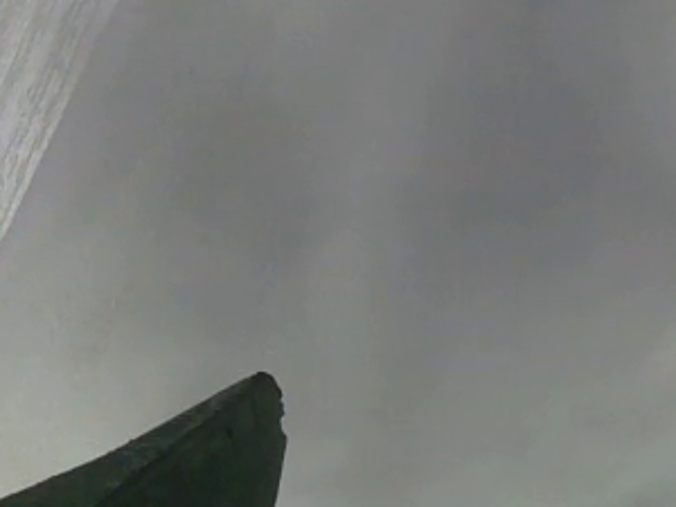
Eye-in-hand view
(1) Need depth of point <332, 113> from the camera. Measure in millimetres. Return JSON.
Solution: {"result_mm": 163}
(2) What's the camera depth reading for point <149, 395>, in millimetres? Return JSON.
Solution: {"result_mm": 176}
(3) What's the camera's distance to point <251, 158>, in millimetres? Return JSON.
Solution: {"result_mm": 165}
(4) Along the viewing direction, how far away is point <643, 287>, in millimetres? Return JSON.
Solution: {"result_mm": 172}
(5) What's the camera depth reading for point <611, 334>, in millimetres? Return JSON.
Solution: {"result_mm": 175}
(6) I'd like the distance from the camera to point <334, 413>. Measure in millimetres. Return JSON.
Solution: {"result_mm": 178}
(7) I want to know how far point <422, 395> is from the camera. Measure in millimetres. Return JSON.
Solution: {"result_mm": 177}
